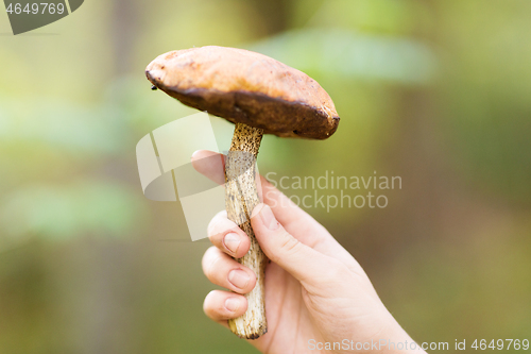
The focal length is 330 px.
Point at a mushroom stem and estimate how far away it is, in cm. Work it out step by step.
Location: (242, 217)
Edge pixels: (240, 123), (253, 338)
Span in pixels = √((253 - 240)² + (338 - 123)²) = 215 px
Real span ≈ 12.2 cm
Depth = focal length × real span / span in pixels = 330 × 12.2 / 215 = 18.7 cm
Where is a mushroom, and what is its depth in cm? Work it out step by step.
Location: (252, 116)
Edge pixels: (235, 48), (267, 329)
Span in pixels = √((267 - 235)² + (329 - 48)²) = 283 px
Real span ≈ 12.2 cm
Depth = focal length × real span / span in pixels = 330 × 12.2 / 283 = 14.2 cm
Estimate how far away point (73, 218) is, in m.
0.26
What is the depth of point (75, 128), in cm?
27.1
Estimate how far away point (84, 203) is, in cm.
27.0
